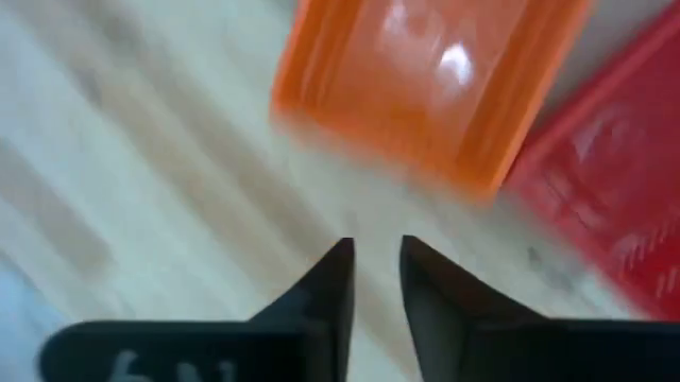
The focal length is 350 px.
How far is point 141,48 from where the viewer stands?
290 millimetres

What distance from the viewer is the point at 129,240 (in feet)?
1.055

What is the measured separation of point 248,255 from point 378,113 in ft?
0.551

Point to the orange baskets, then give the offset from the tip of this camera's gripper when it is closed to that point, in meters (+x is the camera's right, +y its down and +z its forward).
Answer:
(426, 79), offset (0.047, -0.101, 0.142)

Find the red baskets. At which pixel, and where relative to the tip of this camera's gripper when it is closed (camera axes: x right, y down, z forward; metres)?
[615,181], offset (0.183, -0.026, 0.138)

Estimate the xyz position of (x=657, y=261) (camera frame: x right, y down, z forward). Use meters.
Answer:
(0.232, 0.052, 0.255)

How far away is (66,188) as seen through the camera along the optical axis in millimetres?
322

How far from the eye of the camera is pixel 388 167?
279 millimetres

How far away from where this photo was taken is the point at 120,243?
0.324 metres

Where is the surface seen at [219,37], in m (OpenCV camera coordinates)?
(-0.104, -0.126, 0.280)

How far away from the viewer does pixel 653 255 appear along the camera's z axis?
0.835 feet

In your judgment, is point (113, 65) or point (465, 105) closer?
point (465, 105)

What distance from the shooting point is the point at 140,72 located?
0.965 ft

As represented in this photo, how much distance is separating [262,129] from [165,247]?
146mm

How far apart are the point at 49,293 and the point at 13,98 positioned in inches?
7.53

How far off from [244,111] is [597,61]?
0.267 meters

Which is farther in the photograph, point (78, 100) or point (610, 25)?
point (78, 100)

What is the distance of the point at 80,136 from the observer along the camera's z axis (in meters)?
0.311
